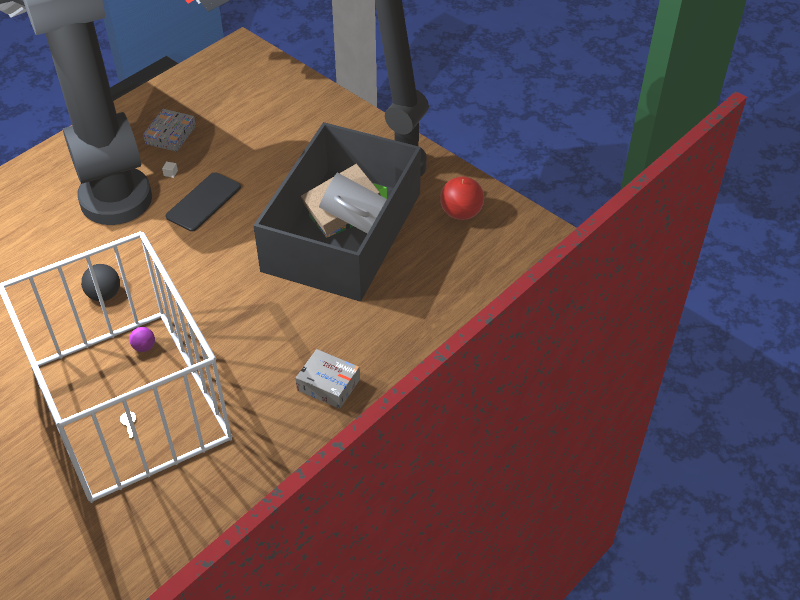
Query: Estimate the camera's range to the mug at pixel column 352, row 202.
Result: The camera is 1.93 meters from the mug at pixel column 352, row 202.
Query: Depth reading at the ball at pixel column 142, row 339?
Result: I'd say 1.84 meters.
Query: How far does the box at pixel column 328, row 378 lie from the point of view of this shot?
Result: It's about 1.79 meters away.
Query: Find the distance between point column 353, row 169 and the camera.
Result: The depth is 2.02 meters.
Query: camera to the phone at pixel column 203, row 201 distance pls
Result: The depth is 2.10 meters.
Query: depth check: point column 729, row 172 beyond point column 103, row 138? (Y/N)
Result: Y.
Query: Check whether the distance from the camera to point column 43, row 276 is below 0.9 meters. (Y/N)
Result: N.
